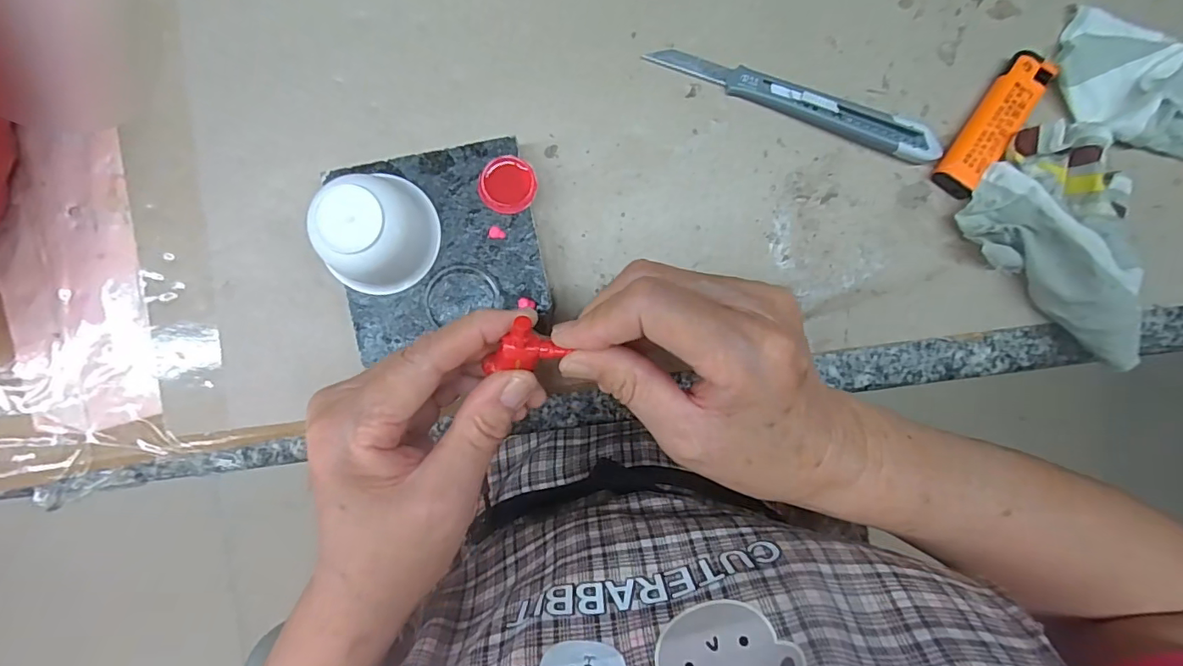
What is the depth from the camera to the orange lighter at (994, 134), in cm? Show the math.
Opposite edges: (1039, 56), (947, 193)
Real span across the view ≈ 9.0 cm
Span in the image = √((1039 - 947)² + (193 - 56)²) = 165 px
Focal length ≈ 510 px
Depth = focal length · real span / span in the image = 510 · 9.0 / 165 = 27.8 cm
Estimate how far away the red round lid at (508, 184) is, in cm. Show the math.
Opposite edges: (477, 184), (538, 184)
Real span across the view ≈ 3.0 cm
Span in the image = 538 - 477 = 61 px
Depth = focal length · real span / span in the image = 510 · 3.0 / 61 = 25.1 cm
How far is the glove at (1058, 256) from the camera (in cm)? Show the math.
Opposite edges: (1102, 127), (1102, 361)
Real span across the view ≈ 12.4 cm
Span in the image = 361 - 127 = 234 px
Depth = focal length · real span / span in the image = 510 · 12.4 / 234 = 27.0 cm
